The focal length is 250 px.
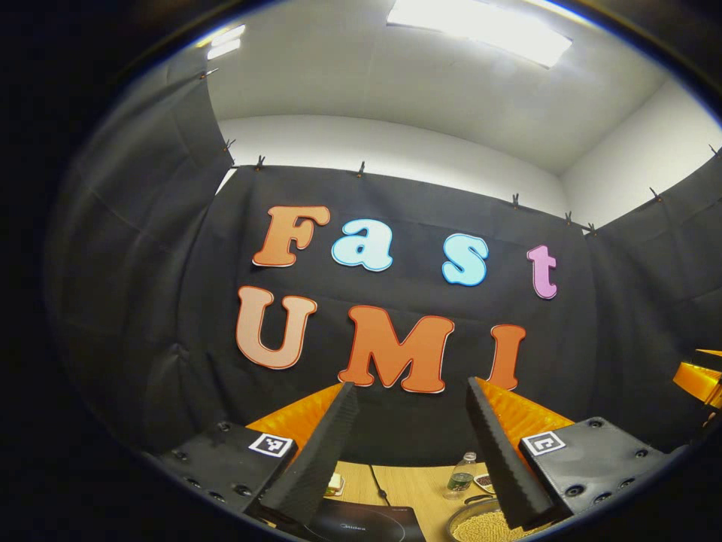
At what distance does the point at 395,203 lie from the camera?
3.343 feet

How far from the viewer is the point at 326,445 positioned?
81 mm

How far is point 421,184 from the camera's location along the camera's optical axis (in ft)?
3.577

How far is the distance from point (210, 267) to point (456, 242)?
1005mm

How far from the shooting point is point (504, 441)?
0.193 ft

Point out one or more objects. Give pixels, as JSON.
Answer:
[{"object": "cooktop", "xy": [365, 523]}]

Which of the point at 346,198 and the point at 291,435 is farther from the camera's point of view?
the point at 346,198

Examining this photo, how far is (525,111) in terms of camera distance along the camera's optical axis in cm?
151.3

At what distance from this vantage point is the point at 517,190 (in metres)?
1.922

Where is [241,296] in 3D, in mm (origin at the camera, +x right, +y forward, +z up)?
(-449, 810, -105)

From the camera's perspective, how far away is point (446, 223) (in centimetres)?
95.2

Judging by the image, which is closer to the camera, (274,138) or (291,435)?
(291,435)

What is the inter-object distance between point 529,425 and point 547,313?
95.4 centimetres

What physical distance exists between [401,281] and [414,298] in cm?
8.3

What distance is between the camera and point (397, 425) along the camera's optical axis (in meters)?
0.648

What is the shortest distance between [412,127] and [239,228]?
7.708ft

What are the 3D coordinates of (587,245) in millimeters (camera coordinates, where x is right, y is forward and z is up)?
(1178, 840, 166)

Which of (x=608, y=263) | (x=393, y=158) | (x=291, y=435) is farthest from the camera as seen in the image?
(x=393, y=158)
